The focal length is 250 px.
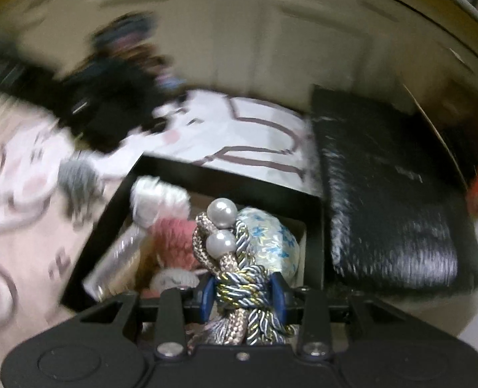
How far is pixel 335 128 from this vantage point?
31.6 cm

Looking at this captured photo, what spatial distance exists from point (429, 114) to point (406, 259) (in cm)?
38.5

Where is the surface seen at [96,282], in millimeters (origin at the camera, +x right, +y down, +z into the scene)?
(-114, 68, 165)

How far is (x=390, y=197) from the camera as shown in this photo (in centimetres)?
24.3

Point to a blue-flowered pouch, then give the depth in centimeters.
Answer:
(273, 242), 24.1 centimeters

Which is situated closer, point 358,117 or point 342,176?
point 342,176

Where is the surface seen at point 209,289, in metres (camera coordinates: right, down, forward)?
(-0.014, 0.044, 0.108)

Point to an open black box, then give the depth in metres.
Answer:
(313, 252), 0.227 metres

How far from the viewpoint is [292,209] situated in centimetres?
26.7

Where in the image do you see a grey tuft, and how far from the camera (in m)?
(77, 178), 0.240 m

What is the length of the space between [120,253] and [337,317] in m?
0.174

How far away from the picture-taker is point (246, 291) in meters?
0.116

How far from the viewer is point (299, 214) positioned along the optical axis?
0.271 m

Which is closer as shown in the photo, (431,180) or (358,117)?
(431,180)

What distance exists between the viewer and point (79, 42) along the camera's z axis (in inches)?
15.58

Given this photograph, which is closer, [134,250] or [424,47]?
[134,250]

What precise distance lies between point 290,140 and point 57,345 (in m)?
0.417

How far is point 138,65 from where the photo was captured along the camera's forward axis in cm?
11.0

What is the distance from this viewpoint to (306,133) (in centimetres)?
38.7

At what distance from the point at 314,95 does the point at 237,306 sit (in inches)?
14.59
